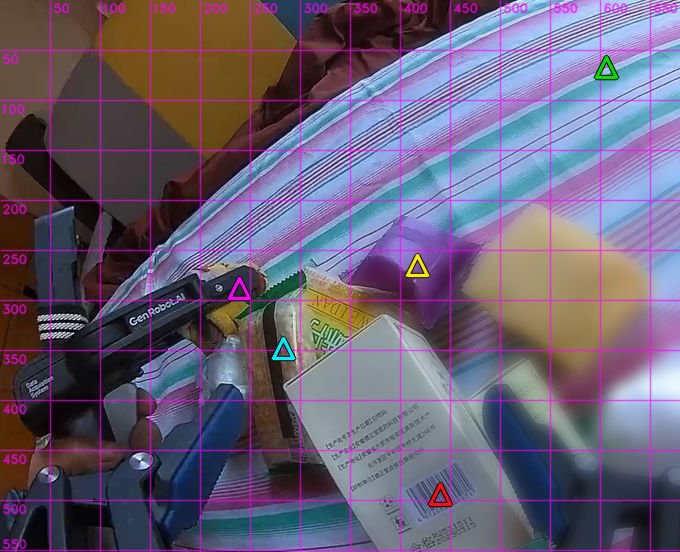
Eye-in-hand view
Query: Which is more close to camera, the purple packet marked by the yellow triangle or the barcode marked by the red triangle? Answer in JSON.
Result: {"value": "barcode"}
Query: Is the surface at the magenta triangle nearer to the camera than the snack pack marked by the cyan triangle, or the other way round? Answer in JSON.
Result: {"value": "snack pack marked by the cyan triangle"}
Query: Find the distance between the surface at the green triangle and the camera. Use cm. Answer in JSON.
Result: {"value_cm": 17.5}
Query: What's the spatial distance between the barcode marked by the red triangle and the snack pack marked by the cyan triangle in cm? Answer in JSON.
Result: {"value_cm": 11.6}
